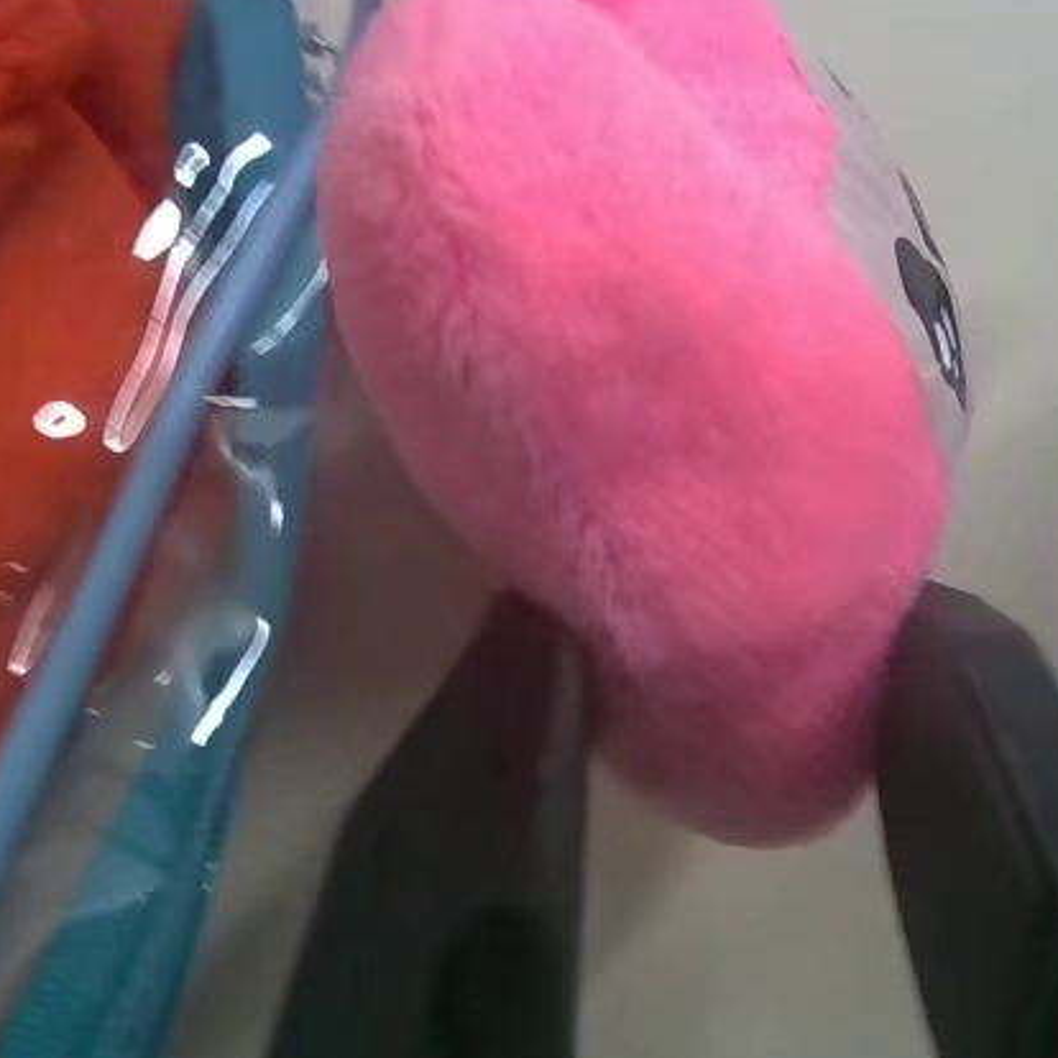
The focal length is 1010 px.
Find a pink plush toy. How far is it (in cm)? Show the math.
Location: (645, 399)
Opposite edges: (394, 445), (871, 283)
Span in pixels = √((871 - 394)² + (445 - 283)²) = 504 px
Real span ≈ 3.9 cm
Depth = focal length × real span / span in pixels = 1010 × 3.9 / 504 = 7.8 cm
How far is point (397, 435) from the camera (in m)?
0.077
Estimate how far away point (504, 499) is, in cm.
7.4
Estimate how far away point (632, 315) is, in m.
0.070
